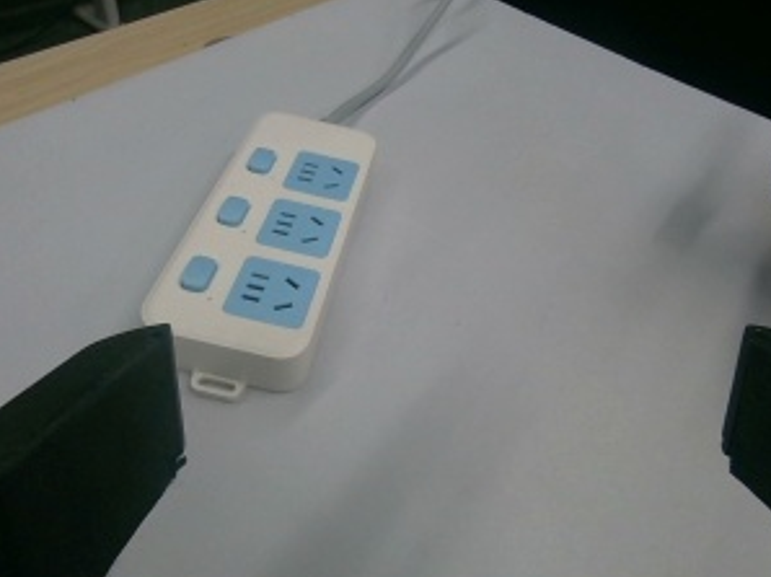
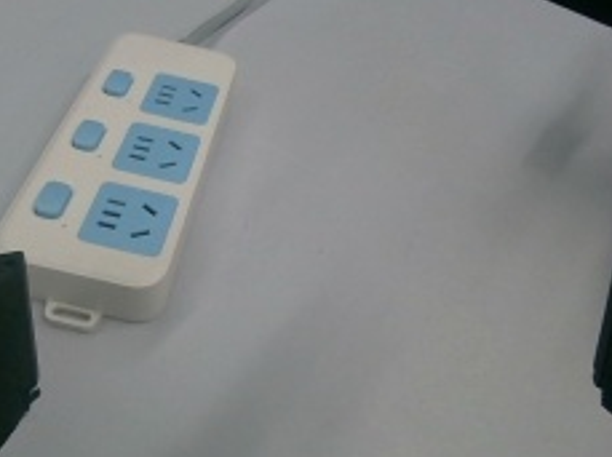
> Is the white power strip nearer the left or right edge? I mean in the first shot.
left
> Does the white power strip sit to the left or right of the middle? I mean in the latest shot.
left
